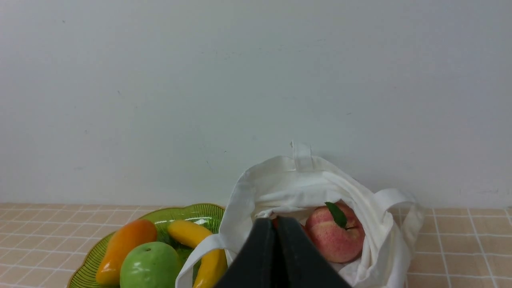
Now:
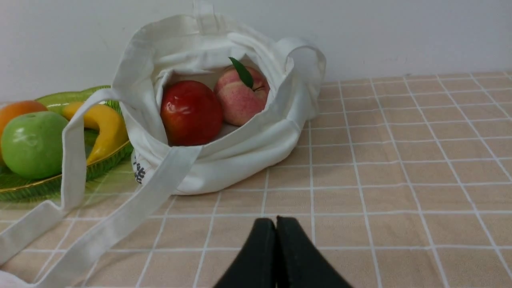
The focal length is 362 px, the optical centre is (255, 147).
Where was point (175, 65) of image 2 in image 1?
[273, 202]
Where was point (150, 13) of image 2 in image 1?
[249, 142]
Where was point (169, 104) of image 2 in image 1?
hidden
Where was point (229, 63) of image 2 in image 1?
[324, 205]
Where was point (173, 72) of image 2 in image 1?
[272, 212]
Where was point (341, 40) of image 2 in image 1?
[435, 171]
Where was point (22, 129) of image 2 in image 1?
[139, 263]
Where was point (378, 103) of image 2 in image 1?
[479, 245]
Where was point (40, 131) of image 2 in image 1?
[153, 267]
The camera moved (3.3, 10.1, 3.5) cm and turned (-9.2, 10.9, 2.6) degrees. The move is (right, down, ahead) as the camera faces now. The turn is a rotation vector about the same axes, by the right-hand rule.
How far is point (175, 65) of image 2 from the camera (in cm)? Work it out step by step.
Match in image 1: (273, 202)
Lens distortion: small
Without the rotation = (273, 202) rotated by (9.2, -10.9, -2.6) degrees = (205, 144)
Disparity in y = 144 − 65 = 79 px
Pixels from centre = 144 − 147 = -3 px
Depth = (focal length × move down − pixels from centre × move ahead) / disparity = (362 × 10.1 − (-3) × 3.5) / 79 = (3656.2 − (-10.5)) / 79 = 3666.7 / 79 = 46.4 cm
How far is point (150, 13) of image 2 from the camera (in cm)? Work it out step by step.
Match in image 1: (249, 142)
Lens distortion: small
Without the rotation = (249, 142) rotated by (9.2, -10.9, -2.6) degrees = (177, 84)
Disparity in y = 84 − 13 = 71 px
Pixels from centre = 84 − 147 = -63 px
Depth = (focal length × move down − pixels from centre × move ahead) / disparity = (362 × 10.1 − (-63) × 3.5) / 71 = (3656.2 − (-220.5)) / 71 = 3876.7 / 71 = 54.6 cm
